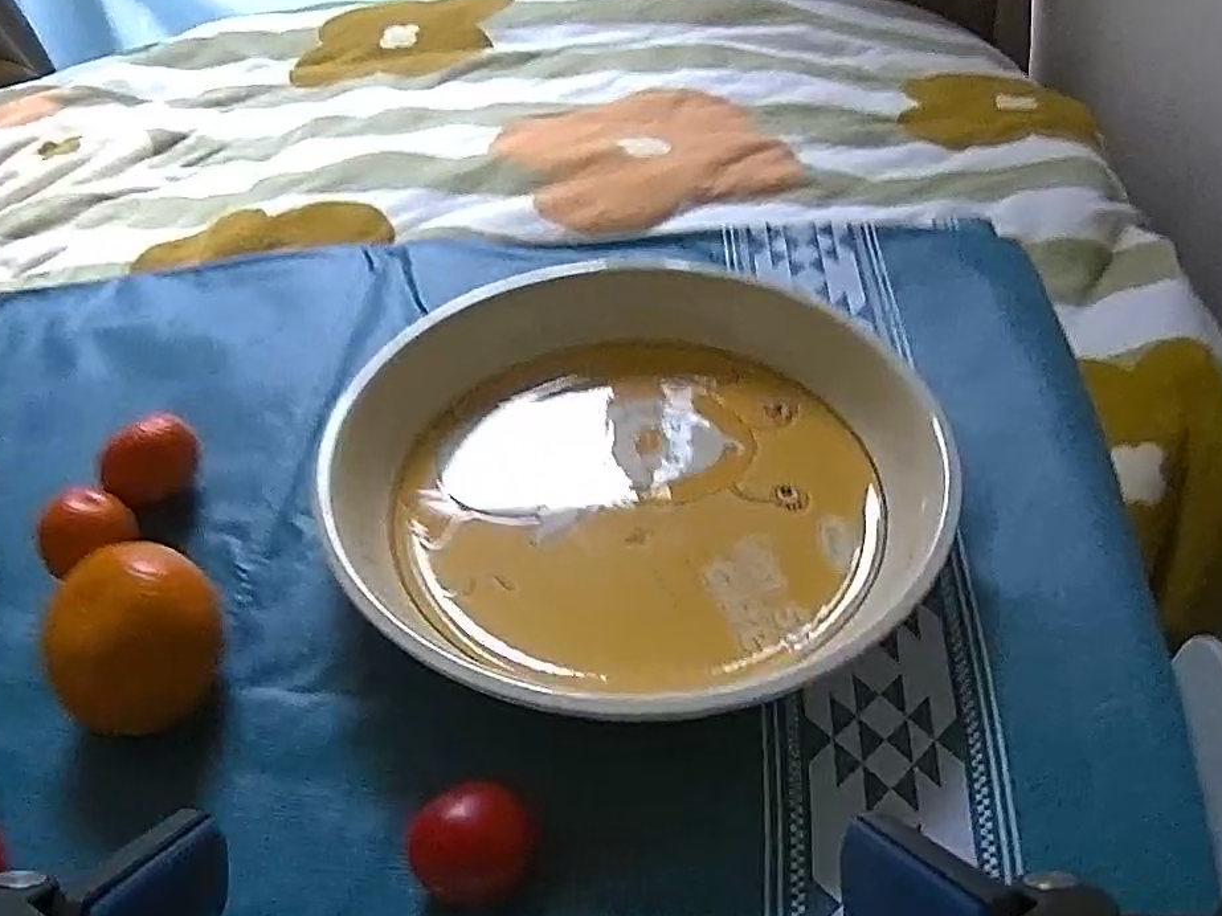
### Toward the bowl at (x=932, y=437), does the cherry tomato at (x=469, y=841) need to move up or down in the image?
up

### For the cherry tomato at (x=469, y=841) to end up at the bowl at (x=932, y=437), does it shift right or left?
right

### Estimate the width of the cherry tomato at (x=469, y=841): is it below 0.02 m?
No.

